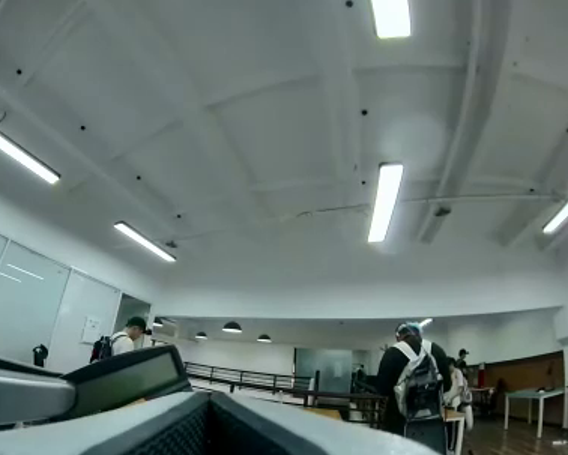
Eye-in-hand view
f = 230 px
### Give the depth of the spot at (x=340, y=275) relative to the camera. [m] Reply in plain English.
The spot at (x=340, y=275) sits 3.872 meters from the camera.

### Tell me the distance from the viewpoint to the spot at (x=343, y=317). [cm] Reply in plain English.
Looking through the camera, the spot at (x=343, y=317) is about 349.8 centimeters away.

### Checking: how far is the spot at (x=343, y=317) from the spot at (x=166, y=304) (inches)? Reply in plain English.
The distance from the spot at (x=343, y=317) to the spot at (x=166, y=304) is 138.7 inches.

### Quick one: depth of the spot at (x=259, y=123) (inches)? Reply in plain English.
The spot at (x=259, y=123) has a depth from the camera of 98.4 inches.

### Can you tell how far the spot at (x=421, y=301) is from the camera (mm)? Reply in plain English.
In this image, the depth of the spot at (x=421, y=301) is roughly 3417 millimeters.

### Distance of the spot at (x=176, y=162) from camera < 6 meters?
Yes.

